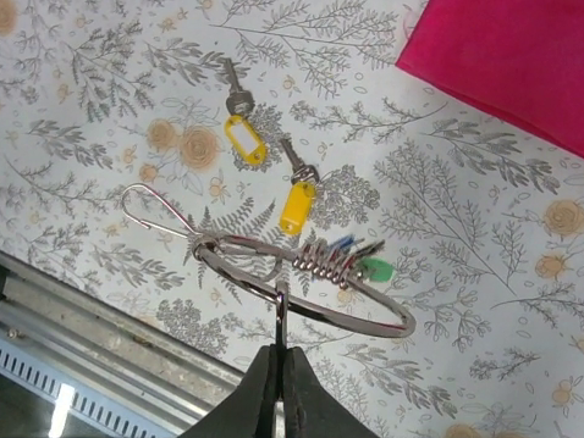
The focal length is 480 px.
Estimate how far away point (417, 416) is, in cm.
42.3
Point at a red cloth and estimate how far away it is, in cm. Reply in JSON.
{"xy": [568, 64], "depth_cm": 33.7}
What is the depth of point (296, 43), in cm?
41.2
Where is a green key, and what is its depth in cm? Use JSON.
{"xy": [384, 270], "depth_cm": 41.4}
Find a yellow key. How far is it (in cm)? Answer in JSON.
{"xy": [240, 133], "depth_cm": 43.0}
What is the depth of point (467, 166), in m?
0.387
